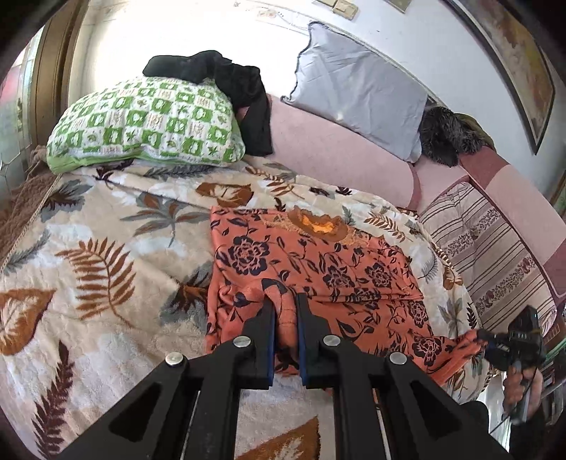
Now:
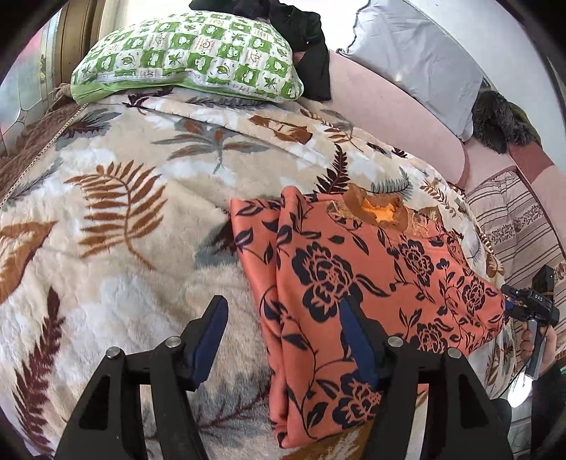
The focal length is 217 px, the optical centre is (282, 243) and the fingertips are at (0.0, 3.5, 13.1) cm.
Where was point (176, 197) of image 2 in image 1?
[141, 271]
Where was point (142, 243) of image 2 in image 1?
[122, 308]
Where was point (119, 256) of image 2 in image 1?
[108, 318]
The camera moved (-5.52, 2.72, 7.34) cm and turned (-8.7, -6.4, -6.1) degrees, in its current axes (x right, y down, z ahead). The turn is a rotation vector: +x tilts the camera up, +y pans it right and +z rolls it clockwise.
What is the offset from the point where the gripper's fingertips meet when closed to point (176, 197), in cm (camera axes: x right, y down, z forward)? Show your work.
In image 1: (141, 271)
Lens distortion: too large to triangulate
Depth: about 20.7 cm
Right of the camera: about -11.2 cm
Down from the camera: about -4.9 cm
From the fingertips = (right, down, depth) - fingertips = (-11.2, -4.9, 20.7) - (0.0, 3.5, 13.1) = (-11.2, -8.4, 7.6) cm
Between the fingers? no
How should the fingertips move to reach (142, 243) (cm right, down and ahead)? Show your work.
In image 1: (122, 308)
Lens distortion: too large to triangulate
Depth: about 16.5 cm
Right of the camera: about -12.5 cm
Down from the camera: about 0.0 cm
From the fingertips = (right, down, depth) - fingertips = (-12.5, 0.0, 16.5) - (0.0, 3.5, 13.1) = (-12.5, -3.5, 3.4) cm
Between the fingers? no
